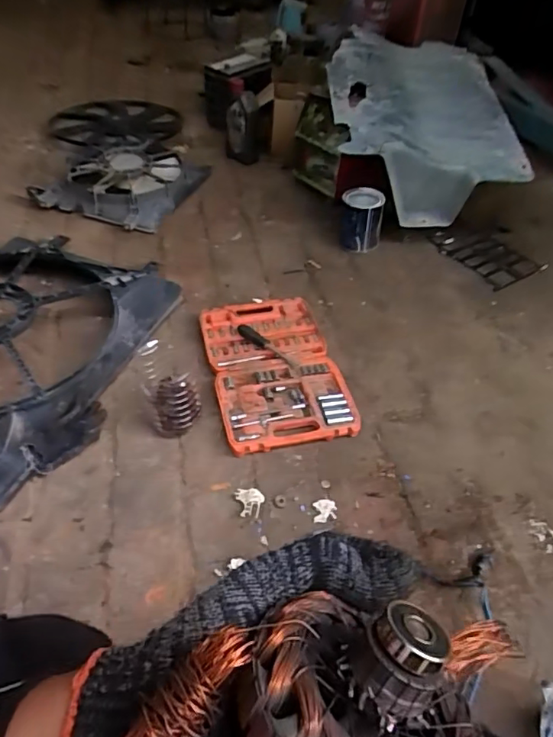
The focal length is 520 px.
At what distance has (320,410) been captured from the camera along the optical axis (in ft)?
3.18

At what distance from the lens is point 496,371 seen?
107.4cm

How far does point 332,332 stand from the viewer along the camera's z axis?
1.13 m

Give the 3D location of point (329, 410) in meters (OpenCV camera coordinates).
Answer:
(0.099, 0.079, 0.967)

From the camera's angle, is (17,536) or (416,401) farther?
(416,401)

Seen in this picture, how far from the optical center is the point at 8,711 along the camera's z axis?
0.19 meters

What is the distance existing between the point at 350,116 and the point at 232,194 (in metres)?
0.39

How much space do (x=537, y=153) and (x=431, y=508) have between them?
134.7 cm

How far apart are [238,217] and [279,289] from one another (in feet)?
1.05

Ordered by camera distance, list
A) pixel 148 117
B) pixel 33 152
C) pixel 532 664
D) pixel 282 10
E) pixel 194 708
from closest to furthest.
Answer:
pixel 194 708
pixel 532 664
pixel 33 152
pixel 148 117
pixel 282 10

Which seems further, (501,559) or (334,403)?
(334,403)

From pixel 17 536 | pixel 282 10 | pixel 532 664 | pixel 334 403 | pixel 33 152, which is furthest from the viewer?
pixel 282 10

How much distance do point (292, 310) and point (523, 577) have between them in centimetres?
67.1

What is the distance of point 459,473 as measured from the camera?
909 mm

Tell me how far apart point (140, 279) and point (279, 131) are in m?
0.76

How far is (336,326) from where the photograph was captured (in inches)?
45.24

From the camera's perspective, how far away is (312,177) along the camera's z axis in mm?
1476

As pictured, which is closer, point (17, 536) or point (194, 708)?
point (194, 708)

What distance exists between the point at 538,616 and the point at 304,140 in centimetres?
128.2

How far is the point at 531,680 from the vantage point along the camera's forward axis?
690 mm

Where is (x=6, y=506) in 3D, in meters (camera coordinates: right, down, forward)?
(-0.434, 0.223, 0.832)

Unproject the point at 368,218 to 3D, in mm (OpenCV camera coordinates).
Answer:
(227, -370, 1276)

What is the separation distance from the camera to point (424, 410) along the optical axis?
1007 millimetres
